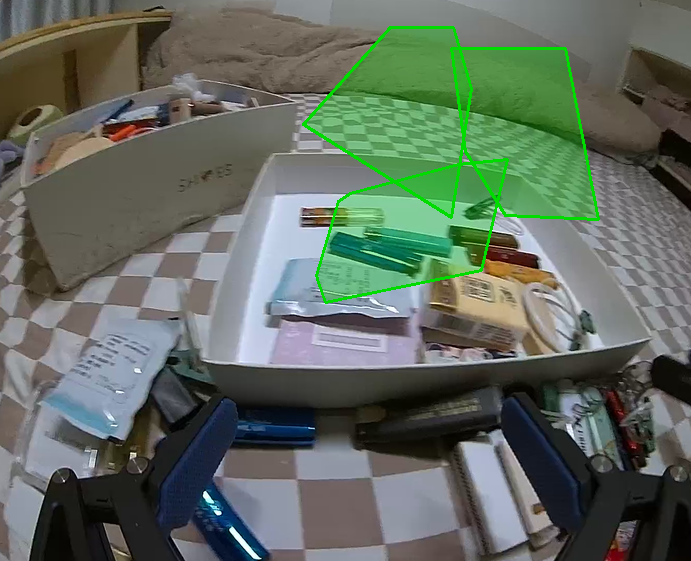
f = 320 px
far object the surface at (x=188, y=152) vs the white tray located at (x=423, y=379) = the surface at (x=188, y=152)
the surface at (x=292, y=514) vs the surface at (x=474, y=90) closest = the surface at (x=292, y=514)
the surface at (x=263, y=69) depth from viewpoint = 72 centimeters
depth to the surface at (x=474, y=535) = 11 centimeters
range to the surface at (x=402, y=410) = 16 centimeters
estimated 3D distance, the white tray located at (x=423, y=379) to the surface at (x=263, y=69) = 90 centimeters
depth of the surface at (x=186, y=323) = 16 centimeters
